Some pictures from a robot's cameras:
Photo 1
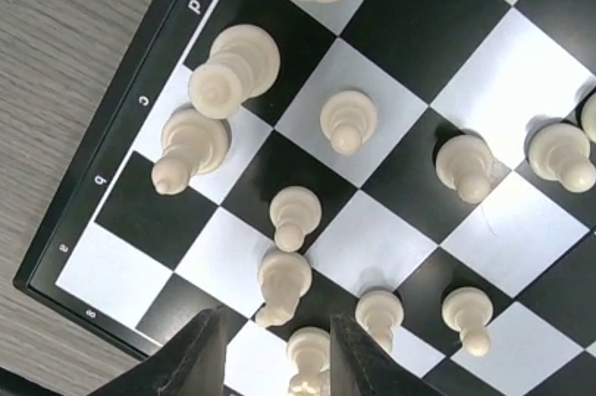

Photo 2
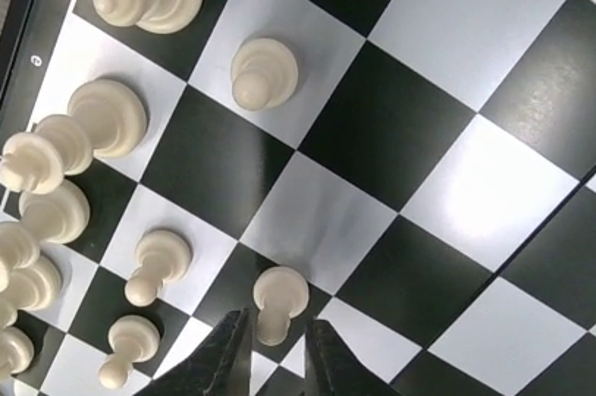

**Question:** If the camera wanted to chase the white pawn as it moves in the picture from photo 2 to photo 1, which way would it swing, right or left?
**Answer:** right

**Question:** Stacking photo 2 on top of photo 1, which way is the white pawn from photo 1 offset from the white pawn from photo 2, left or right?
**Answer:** right

